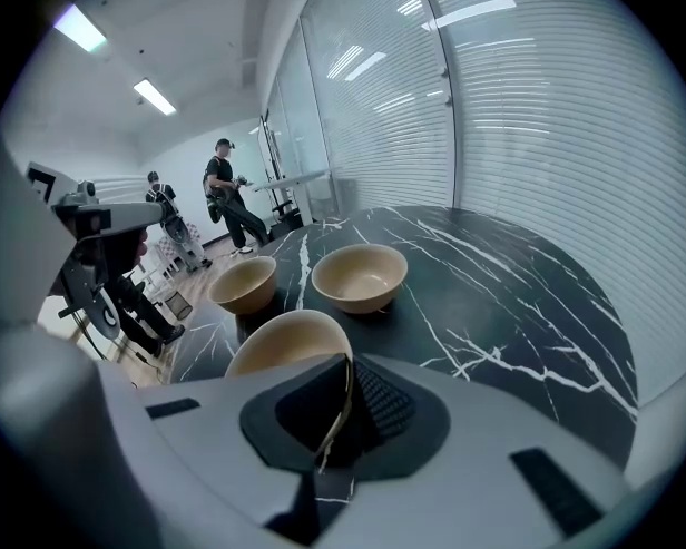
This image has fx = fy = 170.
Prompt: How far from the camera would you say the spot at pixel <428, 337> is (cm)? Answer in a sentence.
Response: The depth is 16.0 centimetres.

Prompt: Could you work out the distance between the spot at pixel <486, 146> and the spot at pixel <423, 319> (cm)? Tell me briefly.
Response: Somewhere around 58.6 centimetres.

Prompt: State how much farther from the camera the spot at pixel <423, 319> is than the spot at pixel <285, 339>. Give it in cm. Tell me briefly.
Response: Close to 3.2 centimetres.

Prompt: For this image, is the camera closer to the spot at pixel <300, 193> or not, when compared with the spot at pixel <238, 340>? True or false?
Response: False

